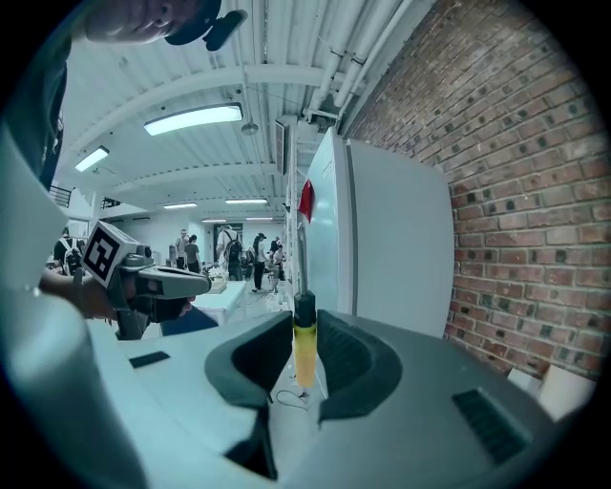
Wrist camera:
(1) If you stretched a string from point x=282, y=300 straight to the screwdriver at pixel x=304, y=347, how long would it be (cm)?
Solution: Around 255 cm.
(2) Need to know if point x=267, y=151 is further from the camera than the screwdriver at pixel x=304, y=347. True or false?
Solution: True.
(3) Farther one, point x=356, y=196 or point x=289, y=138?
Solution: Point x=289, y=138.
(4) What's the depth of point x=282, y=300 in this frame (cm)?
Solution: Around 245 cm.
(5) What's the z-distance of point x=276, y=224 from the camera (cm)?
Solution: Around 389 cm.
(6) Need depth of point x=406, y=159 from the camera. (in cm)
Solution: Around 39 cm.
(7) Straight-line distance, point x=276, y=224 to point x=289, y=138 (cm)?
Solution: Around 249 cm.
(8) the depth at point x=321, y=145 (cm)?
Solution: Around 40 cm.
